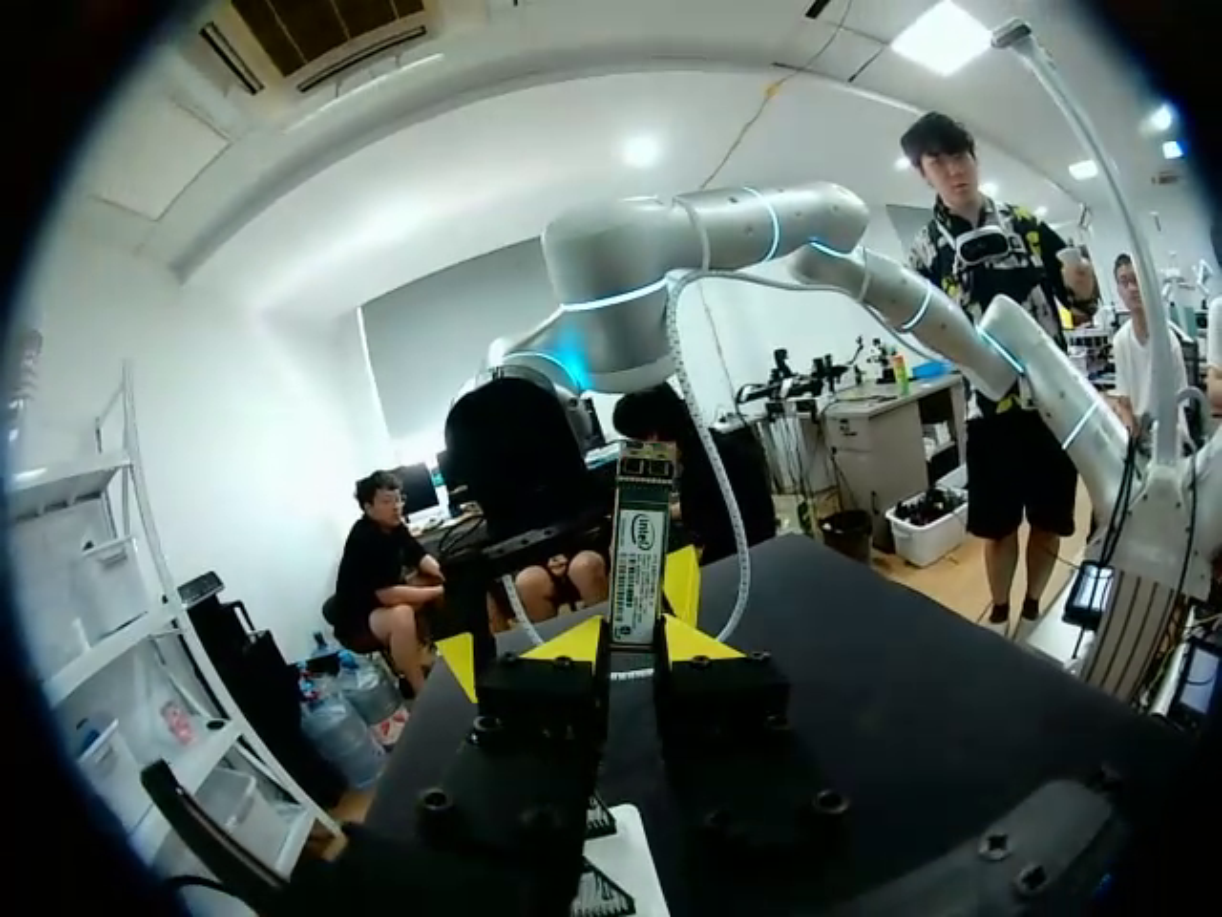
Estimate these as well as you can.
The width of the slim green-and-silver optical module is 13 millimetres.
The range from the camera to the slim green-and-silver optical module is 102 millimetres.
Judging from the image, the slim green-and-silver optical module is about 56 millimetres long.
